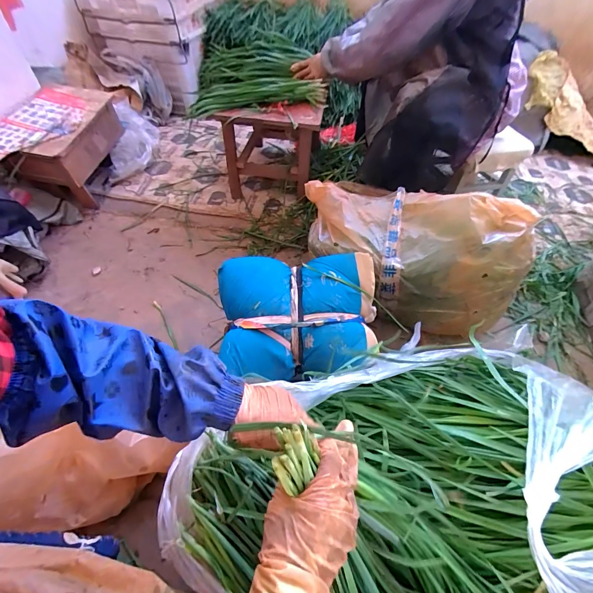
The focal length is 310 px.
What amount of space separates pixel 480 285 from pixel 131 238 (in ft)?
3.75

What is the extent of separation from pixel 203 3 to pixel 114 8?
410mm

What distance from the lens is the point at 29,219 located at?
993mm

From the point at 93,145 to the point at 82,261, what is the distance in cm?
41.4

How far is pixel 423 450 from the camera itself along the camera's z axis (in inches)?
17.20

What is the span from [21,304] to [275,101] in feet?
3.18

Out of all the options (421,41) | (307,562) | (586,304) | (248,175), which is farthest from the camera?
(248,175)

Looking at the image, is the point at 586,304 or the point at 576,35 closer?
the point at 586,304

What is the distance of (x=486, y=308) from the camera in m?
0.80

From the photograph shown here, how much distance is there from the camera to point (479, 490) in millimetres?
378

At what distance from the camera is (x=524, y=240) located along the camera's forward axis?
71.7 cm

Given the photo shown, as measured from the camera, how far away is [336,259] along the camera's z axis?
2.409ft

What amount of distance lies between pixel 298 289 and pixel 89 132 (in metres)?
0.95

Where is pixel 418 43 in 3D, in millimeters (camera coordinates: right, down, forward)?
(340, -706, 867)

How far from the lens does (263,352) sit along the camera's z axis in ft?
2.08

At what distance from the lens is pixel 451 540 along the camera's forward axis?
1.221 feet

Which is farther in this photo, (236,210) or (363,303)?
(236,210)

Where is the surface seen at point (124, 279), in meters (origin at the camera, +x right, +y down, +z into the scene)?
(-0.585, -0.056, 1.056)

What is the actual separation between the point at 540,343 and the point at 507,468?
0.73m

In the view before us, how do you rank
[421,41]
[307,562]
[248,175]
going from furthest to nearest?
[248,175] → [421,41] → [307,562]

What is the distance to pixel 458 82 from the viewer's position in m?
0.83

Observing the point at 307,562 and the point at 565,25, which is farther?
the point at 565,25

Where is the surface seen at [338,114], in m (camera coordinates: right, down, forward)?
(0.204, -0.888, 1.517)
